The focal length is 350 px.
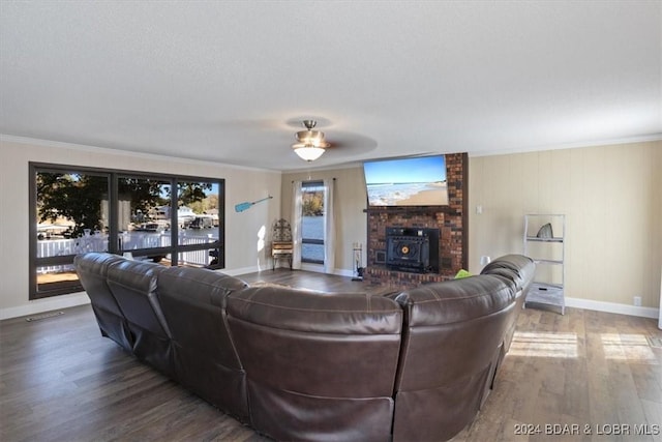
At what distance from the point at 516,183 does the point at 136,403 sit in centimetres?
547

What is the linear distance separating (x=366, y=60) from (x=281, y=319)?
168cm

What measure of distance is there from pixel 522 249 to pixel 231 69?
191 inches

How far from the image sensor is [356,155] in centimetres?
604

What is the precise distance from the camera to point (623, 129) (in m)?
4.11

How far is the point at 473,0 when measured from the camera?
1599 millimetres

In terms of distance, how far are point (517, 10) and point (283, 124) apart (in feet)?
8.58

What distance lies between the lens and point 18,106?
3.15m

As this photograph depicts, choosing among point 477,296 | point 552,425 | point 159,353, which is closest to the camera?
point 477,296

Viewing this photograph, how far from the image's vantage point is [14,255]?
4492 millimetres

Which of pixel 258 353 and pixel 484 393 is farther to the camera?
pixel 484 393

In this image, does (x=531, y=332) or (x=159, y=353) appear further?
(x=531, y=332)

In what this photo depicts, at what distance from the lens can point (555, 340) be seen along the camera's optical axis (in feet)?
12.1

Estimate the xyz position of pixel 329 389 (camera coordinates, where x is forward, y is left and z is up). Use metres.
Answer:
(1.77, 0.01, -0.86)

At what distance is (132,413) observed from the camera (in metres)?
2.32

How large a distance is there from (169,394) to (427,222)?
4878mm

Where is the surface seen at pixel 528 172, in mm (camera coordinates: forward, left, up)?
(5262, -2989, 737)

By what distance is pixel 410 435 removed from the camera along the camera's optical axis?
1880 millimetres

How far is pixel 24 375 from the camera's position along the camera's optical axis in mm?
2852

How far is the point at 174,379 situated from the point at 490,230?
4.94m

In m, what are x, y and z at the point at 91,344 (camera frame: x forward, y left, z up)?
(3.51, 2.43, -1.25)

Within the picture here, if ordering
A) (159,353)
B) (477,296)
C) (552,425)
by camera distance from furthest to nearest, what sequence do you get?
(159,353) > (552,425) > (477,296)
